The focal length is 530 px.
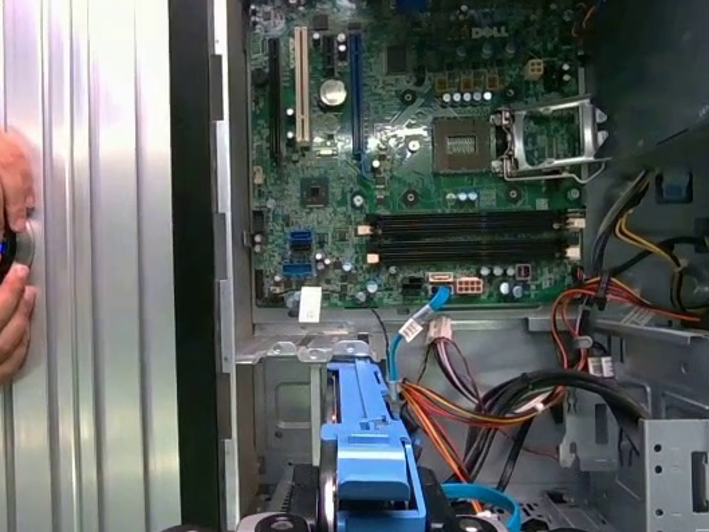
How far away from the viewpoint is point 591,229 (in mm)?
405

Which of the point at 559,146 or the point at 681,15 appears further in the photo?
the point at 559,146

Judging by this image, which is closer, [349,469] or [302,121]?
[349,469]

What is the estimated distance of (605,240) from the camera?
387 mm

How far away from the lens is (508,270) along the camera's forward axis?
0.387m

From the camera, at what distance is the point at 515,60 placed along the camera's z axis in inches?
15.83

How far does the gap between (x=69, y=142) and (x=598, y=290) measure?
42.0cm

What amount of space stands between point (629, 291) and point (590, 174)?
8.9 centimetres

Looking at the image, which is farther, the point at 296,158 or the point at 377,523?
the point at 296,158

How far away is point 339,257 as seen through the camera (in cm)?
40.0

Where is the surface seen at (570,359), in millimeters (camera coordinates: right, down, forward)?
(154, 67, 383)

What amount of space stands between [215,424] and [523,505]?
26.5 cm

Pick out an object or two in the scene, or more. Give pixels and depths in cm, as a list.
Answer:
- blue rail (369, 457): 12.7 cm

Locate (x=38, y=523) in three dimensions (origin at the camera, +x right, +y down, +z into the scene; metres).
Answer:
(-0.262, 0.213, 0.415)

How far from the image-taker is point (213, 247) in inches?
9.69

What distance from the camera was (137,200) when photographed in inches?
16.68

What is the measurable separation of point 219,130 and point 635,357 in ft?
0.898

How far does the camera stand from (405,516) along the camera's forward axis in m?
0.115
